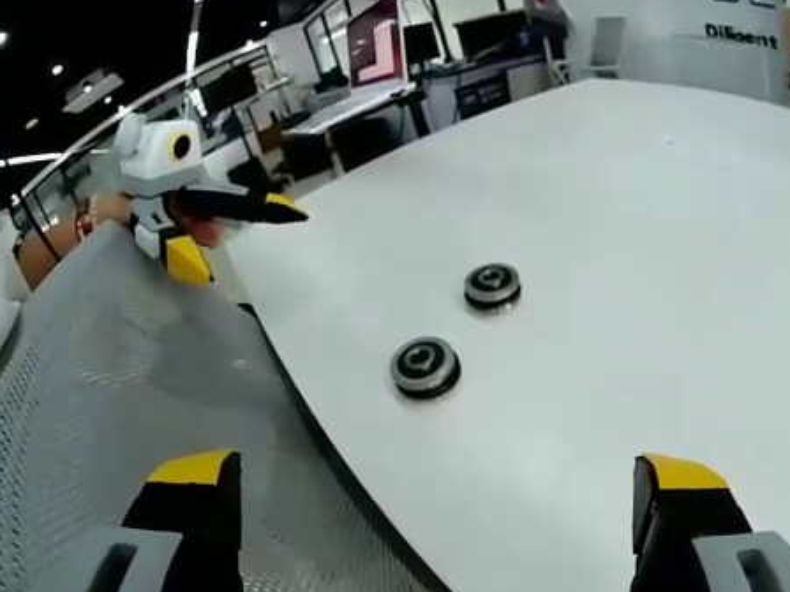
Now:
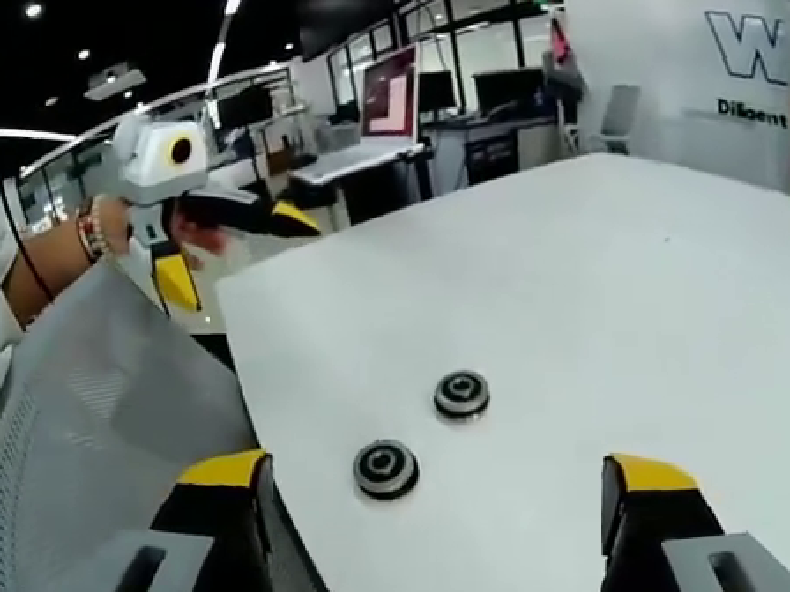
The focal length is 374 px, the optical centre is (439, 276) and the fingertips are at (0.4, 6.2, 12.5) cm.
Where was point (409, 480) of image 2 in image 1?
[450, 375]
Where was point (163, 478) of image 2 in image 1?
[184, 417]
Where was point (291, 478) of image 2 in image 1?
[322, 394]
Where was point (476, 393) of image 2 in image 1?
[507, 283]
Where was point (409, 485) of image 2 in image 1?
[450, 381]
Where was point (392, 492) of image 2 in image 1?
[432, 389]
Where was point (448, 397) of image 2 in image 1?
[479, 288]
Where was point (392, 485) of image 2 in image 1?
[431, 381]
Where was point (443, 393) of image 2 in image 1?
[473, 286]
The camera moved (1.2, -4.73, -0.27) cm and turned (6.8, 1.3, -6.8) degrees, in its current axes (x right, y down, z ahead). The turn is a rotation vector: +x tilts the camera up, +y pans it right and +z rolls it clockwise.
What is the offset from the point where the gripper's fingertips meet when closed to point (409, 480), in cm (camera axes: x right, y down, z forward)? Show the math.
Match in image 1: (450, 375)
Lens distortion: too large to triangulate
Depth ≈ 21.7 cm
Right of the camera ≈ -2.0 cm
Down from the camera ≈ 13.3 cm
Offset = (right, down, depth) - fingertips = (-2.0, 13.3, 21.7) - (0.4, 6.2, 12.5) = (-2.4, 7.1, 9.2) cm
Between the fingers? no
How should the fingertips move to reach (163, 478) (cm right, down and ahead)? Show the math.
Match in image 1: (184, 417)
Lens distortion: too large to triangulate
Depth ≈ 17.7 cm
Right of the camera ≈ -19.1 cm
Down from the camera ≈ 14.0 cm
Offset = (right, down, depth) - fingertips = (-19.1, 14.0, 17.7) - (0.4, 6.2, 12.5) = (-19.5, 7.8, 5.2) cm
Between the fingers? no
